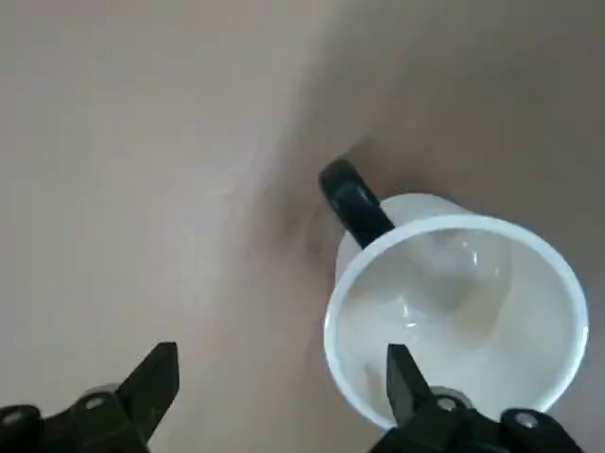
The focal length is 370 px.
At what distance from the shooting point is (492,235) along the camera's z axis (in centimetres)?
20.5

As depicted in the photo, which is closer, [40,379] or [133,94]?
[133,94]

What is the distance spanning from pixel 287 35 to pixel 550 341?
193 mm

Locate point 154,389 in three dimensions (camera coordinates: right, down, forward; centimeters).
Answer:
(-5.2, 5.5, 12.7)

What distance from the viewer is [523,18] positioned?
18.5cm

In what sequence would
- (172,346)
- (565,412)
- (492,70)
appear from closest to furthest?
(172,346) < (492,70) < (565,412)

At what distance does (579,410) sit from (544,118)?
0.614ft

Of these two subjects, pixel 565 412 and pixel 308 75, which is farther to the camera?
pixel 565 412

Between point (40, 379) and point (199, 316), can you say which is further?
point (40, 379)

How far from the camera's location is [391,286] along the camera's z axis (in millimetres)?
224

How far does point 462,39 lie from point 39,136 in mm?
249

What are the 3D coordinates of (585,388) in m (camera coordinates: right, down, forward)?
(0.179, 0.100, 0.231)

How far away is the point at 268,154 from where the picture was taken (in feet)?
0.70

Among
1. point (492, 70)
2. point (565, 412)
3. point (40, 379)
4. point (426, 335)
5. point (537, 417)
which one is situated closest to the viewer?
point (537, 417)

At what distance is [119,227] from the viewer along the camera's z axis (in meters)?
0.23

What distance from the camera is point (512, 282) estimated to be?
189mm

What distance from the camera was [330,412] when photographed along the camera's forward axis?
9.86 inches

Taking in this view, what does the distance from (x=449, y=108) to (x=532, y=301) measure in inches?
4.23

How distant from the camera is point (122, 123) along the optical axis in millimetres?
215

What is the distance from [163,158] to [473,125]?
7.00 inches

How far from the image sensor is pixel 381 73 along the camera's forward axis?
197 millimetres

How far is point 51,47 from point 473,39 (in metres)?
0.23

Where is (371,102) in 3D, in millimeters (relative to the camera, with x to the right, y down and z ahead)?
(37, -71, 201)
